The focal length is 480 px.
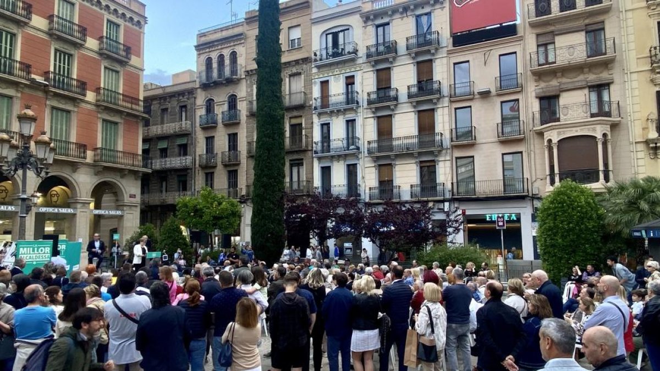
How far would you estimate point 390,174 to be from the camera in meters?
32.0

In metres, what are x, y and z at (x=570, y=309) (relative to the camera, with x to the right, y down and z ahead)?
(4.96, 2.55, 9.82)

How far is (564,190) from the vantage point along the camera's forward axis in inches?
782

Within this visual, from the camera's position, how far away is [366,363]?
7.68m

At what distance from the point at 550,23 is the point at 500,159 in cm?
810

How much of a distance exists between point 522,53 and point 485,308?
2569 cm

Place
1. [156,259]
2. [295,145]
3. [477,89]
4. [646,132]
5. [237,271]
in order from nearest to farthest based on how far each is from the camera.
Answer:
[237,271]
[156,259]
[646,132]
[477,89]
[295,145]

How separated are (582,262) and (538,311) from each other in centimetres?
1514

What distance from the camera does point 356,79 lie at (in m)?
33.4

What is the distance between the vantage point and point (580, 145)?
84.5 ft

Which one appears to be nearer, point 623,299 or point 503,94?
point 623,299

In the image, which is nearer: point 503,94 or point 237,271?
point 237,271

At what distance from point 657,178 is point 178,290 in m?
18.8

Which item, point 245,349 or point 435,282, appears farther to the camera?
point 435,282

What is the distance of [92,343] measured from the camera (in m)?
4.68

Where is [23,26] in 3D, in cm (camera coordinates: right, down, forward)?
(-1616, -841, 2514)

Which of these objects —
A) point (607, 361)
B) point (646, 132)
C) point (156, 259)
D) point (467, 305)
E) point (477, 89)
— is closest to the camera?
point (607, 361)

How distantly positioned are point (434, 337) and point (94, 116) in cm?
2776

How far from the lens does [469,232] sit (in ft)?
96.9

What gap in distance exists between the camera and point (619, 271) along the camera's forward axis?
13.3 metres

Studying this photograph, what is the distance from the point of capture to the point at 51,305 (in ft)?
20.9

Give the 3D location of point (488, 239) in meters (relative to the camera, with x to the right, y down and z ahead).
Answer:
(9.66, 3.29, 29.14)

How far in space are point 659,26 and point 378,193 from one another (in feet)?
58.9
